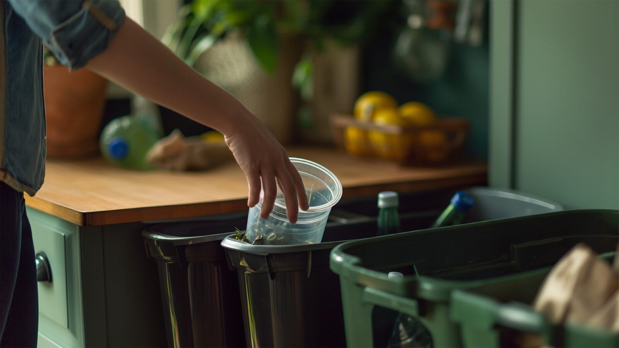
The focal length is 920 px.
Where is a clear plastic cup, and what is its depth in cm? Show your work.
Pixel: (306, 219)
Opposite edges: (249, 241), (336, 177)
Apparent size = sqrt((336 - 249)^2 + (241 - 177)^2) = 108 px
Physical size: about 14.4 cm
Distance from the camera = focal length * physical size / apparent size = 920 * 14.4 / 108 = 122.7 cm
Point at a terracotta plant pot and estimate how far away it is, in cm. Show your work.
Pixel: (73, 111)
Opposite edges: (72, 72), (74, 157)
Apparent size = sqrt((74 - 72)^2 + (157 - 72)^2) = 85 px
Physical size: about 17.9 cm
Distance from the camera = focal length * physical size / apparent size = 920 * 17.9 / 85 = 193.7 cm
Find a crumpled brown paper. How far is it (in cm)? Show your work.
Pixel: (187, 153)
Opposite edges: (147, 153), (231, 152)
Apparent size = sqrt((231 - 147)^2 + (153 - 152)^2) = 84 px
Physical size: about 16.3 cm
Distance from the camera = focal length * physical size / apparent size = 920 * 16.3 / 84 = 178.5 cm
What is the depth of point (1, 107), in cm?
113.3
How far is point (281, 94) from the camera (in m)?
2.089
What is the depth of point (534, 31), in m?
1.467
